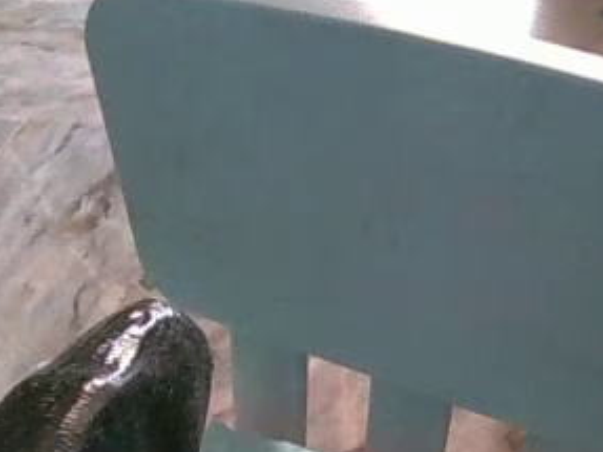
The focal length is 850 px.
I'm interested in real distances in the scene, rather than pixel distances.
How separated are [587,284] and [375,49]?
0.449 feet

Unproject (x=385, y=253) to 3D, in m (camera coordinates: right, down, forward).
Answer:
(0.041, 0.013, 0.413)

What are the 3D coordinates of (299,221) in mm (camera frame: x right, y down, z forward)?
(0, -1, 430)

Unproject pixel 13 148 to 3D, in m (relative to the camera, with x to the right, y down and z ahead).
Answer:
(-0.440, -0.116, 1.430)

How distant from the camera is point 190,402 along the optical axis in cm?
9.6

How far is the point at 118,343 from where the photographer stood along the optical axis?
8.6cm

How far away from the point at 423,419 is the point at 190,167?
181 mm

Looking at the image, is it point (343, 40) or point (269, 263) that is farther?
point (269, 263)

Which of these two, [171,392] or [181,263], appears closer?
[171,392]

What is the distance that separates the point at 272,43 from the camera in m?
0.40

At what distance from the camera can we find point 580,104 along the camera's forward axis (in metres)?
0.33

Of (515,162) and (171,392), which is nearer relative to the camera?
(171,392)

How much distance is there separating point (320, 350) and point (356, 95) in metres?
0.15

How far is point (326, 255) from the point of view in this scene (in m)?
0.43

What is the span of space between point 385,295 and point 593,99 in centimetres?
14.7

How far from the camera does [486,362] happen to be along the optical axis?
0.41m

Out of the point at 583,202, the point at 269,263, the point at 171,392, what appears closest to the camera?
the point at 171,392

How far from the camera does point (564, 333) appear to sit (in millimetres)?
382

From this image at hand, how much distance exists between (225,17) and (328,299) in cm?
14.5

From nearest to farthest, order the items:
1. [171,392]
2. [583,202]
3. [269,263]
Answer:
1. [171,392]
2. [583,202]
3. [269,263]

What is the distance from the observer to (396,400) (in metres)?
0.46

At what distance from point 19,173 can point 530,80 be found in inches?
45.72

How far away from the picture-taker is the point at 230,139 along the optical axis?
430mm
